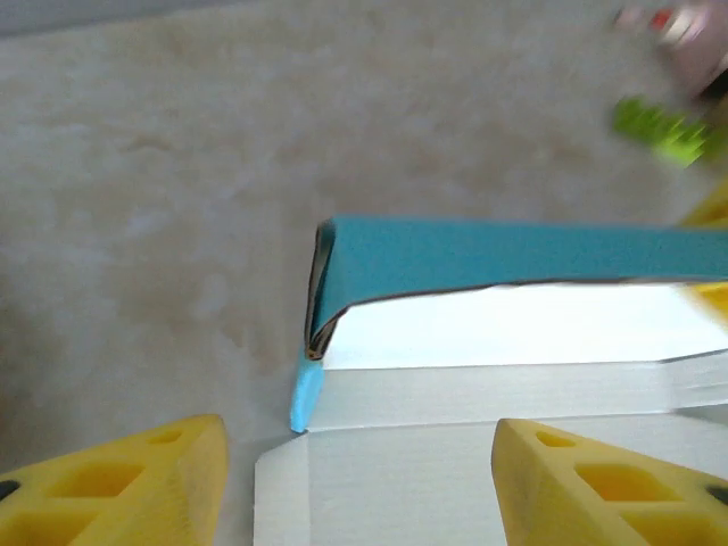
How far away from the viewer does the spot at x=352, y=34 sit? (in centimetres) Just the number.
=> 33.6
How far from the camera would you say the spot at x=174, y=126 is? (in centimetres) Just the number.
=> 26.7
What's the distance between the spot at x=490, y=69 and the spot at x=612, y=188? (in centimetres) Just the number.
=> 12.9
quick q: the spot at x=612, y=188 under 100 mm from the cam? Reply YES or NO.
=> NO
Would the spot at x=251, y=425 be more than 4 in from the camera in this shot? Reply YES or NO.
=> YES
